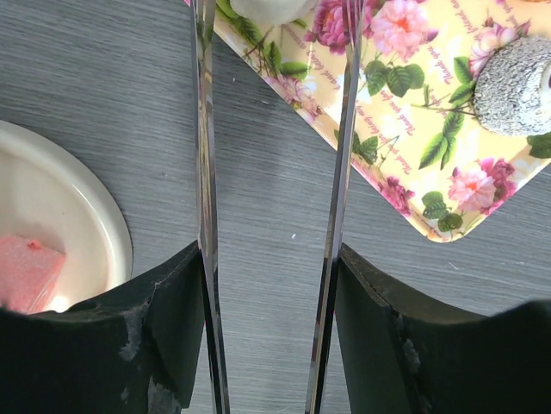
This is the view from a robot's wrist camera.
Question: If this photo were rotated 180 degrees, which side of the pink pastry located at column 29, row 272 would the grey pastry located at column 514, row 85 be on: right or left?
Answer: left

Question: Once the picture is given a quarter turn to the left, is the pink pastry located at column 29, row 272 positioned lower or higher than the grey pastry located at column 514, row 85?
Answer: lower

